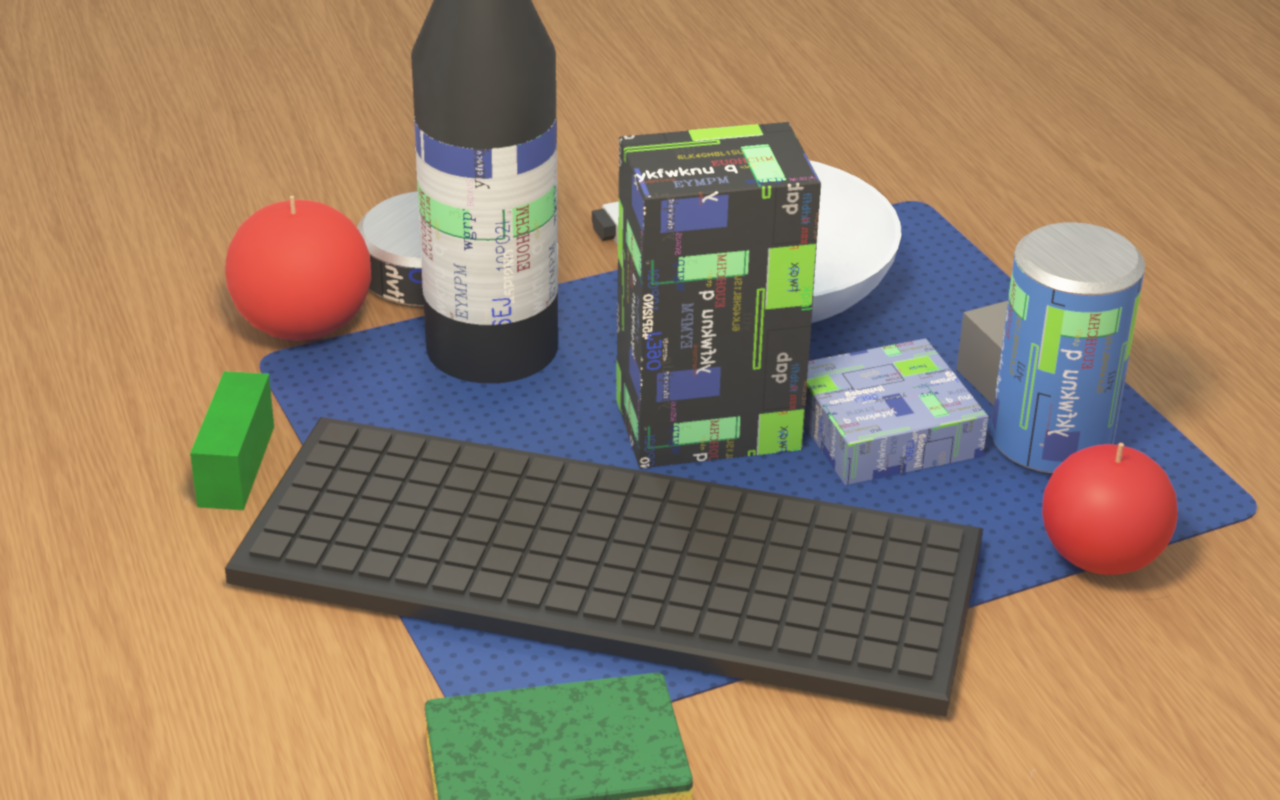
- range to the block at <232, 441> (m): 1.127
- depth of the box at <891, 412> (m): 1.165
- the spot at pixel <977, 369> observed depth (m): 1.225
